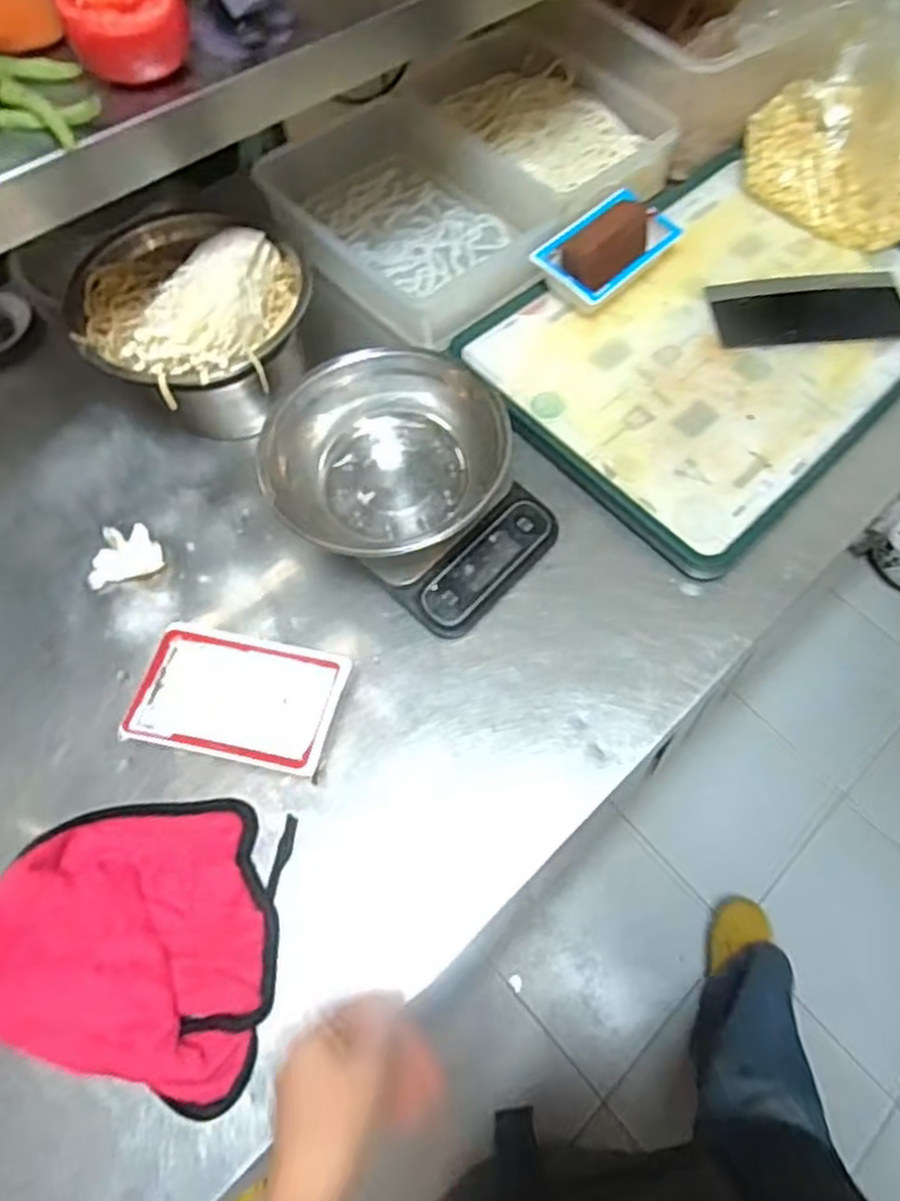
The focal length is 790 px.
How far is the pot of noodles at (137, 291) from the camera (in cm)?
68.3
